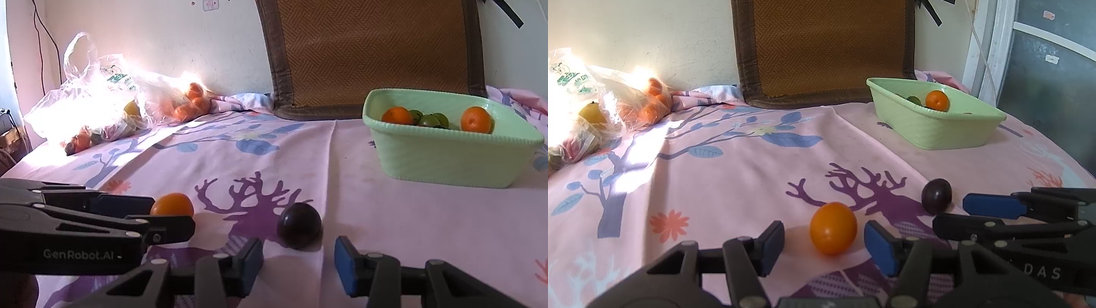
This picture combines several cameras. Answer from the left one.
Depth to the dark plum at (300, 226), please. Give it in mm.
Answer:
165 millimeters
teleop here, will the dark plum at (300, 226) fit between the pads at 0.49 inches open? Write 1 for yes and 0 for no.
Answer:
0
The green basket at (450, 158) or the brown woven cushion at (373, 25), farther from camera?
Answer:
the brown woven cushion
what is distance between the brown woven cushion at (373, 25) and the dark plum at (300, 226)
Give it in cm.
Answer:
39.0 centimeters
